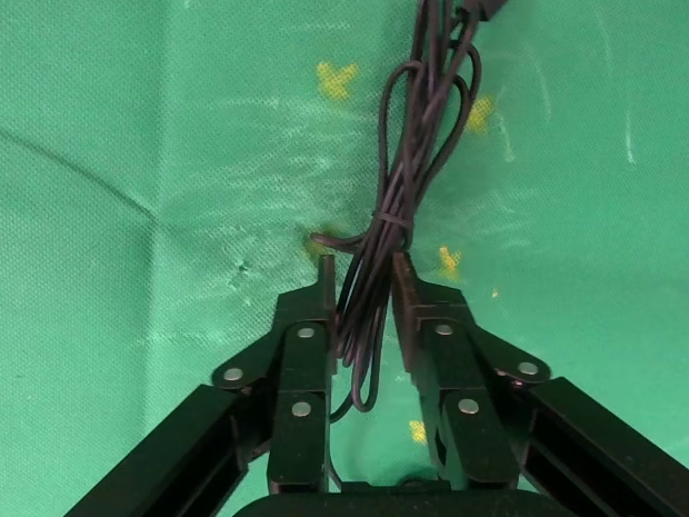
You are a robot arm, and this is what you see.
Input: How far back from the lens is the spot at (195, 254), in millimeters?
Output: Its depth is about 180mm.
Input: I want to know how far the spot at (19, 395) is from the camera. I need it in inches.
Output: About 7.1in from the camera.
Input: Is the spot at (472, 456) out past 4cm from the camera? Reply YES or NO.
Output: YES
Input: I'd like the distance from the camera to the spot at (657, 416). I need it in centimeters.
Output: Roughly 25.6cm.
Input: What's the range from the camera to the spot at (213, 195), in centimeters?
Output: The spot at (213, 195) sits about 17.6cm away.
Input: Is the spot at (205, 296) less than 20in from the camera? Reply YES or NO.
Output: YES
